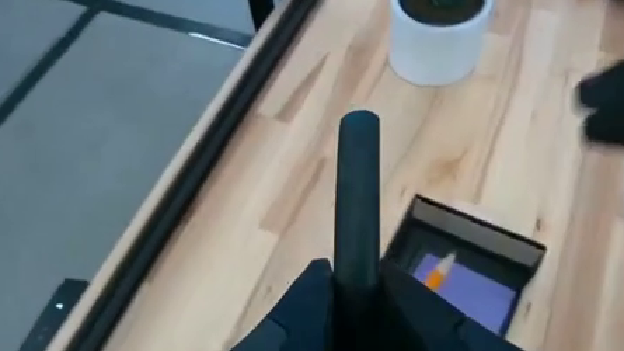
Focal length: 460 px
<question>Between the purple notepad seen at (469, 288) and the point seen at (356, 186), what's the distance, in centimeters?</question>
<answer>29.4</answer>
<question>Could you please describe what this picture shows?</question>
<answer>A wrist or gripper camera looks down at a light wooden tabletop with a white pot and a dark open box holding a purple item and an orange pencil, while a dark gripper part extends up from the bottom of the view.</answer>
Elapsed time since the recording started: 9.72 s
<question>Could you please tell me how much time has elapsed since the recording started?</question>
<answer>The elapsed time is 9.72 s.</answer>
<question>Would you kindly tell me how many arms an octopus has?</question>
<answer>An octopus has eight arms.</answer>
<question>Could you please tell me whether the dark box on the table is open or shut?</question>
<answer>Open</answer>
